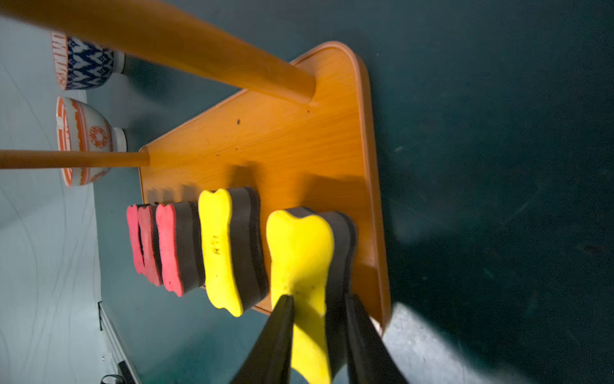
Give an estimate of the distance between the spot at (x=383, y=15) and the spot at (x=557, y=220). (in inches) A rough figure will do. 4 inches
In this picture, how far from the camera is the spot at (x=383, y=15) (inches)? A rough figure will do. 4 inches
How far is the spot at (x=363, y=277) to the spot at (x=334, y=337) (inches)? A rough figure will do. 1 inch
Check whether the spot at (x=229, y=165) lies at a greater depth than the spot at (x=363, y=277). Reply YES or NO. YES
